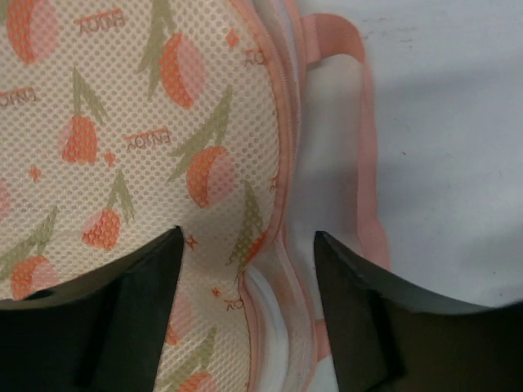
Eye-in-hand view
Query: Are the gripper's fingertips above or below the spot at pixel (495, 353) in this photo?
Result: above
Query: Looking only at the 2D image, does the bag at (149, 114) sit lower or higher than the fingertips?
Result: higher
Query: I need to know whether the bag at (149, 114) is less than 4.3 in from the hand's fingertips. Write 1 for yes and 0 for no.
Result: 1
